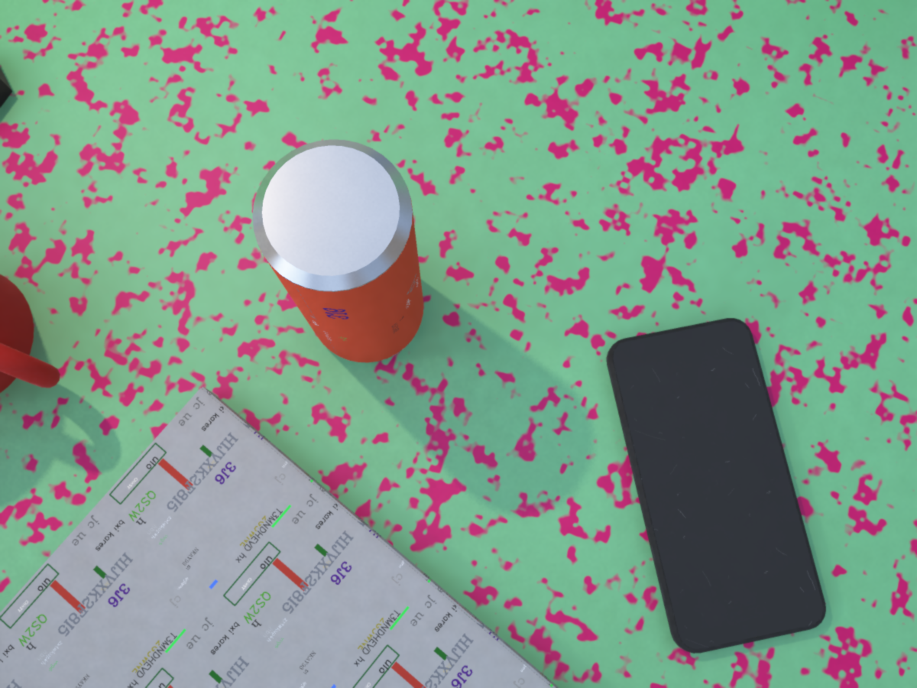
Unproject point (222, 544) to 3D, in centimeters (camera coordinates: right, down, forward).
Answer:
(-10.0, 8.5, 39.2)

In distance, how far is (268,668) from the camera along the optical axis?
1.252ft

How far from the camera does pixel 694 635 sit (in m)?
0.397

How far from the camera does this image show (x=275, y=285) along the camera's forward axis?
436 millimetres

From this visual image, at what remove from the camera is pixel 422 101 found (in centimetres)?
45.6

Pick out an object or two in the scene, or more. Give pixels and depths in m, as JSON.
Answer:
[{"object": "can", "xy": [344, 246], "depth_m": 0.300}]

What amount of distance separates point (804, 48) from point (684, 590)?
10.75 inches

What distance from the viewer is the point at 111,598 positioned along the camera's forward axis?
0.387 m

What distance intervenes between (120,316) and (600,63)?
263 mm

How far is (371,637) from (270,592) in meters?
0.046

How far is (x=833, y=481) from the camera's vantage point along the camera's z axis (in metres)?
0.419

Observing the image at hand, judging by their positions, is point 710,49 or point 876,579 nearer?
point 876,579

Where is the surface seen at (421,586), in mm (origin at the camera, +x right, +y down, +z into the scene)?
(-16, 102, 389)

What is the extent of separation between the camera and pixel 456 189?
446mm

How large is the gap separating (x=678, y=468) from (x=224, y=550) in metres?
0.201

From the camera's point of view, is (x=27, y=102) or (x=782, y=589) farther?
(x=27, y=102)

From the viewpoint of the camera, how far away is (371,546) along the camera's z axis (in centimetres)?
39.2

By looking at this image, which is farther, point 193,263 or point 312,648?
point 193,263
